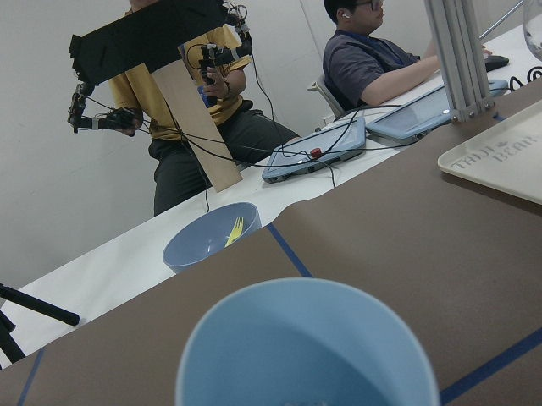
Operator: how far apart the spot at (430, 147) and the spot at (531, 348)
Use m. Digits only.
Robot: 0.402
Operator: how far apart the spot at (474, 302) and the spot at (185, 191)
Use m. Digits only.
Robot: 1.175
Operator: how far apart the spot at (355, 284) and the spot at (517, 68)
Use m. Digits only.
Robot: 0.978
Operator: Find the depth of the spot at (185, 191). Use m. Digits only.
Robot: 1.404
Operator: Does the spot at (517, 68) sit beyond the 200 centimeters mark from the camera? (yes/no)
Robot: no
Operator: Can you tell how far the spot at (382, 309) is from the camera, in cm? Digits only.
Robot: 19.4
